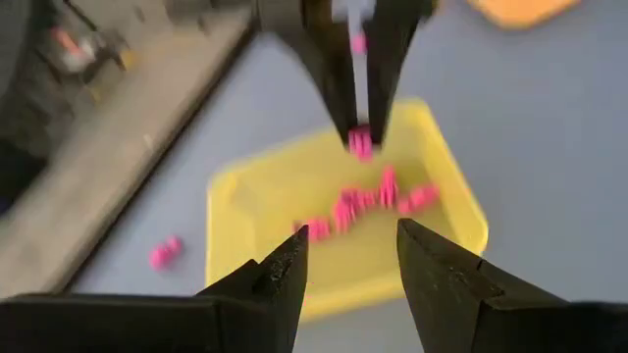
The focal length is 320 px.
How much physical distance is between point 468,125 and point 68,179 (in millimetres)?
2540

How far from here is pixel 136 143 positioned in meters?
2.006

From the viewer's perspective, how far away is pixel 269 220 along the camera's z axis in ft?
1.015

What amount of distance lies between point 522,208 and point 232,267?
0.746 feet

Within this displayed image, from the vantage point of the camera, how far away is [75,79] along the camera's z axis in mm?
2733

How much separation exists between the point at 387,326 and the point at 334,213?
95 millimetres

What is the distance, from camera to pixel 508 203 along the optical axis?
0.241 meters

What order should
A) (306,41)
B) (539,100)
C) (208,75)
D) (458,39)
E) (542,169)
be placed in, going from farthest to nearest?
(208,75), (458,39), (539,100), (542,169), (306,41)

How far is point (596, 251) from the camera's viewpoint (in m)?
0.207

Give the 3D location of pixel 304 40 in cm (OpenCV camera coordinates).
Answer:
(-0.6, -6.4, 14.6)

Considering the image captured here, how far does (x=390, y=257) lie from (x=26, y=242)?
248.8 cm

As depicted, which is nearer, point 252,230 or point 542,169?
point 542,169

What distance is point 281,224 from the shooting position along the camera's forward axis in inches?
11.93

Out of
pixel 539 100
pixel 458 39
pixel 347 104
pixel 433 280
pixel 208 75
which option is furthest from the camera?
pixel 208 75

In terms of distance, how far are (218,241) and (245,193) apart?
5.8 cm

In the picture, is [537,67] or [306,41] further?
[537,67]

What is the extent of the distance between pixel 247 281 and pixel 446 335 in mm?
47

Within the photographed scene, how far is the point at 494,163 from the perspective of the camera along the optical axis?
0.854 ft

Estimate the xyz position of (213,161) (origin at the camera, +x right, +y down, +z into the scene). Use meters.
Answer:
(-0.125, -0.022, 0.385)

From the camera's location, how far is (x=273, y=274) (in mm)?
67

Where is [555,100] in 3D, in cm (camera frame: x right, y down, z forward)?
(20.4, -6.7, 26.8)

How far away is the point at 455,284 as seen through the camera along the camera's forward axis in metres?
0.067

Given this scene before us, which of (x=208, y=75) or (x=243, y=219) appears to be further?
(x=208, y=75)
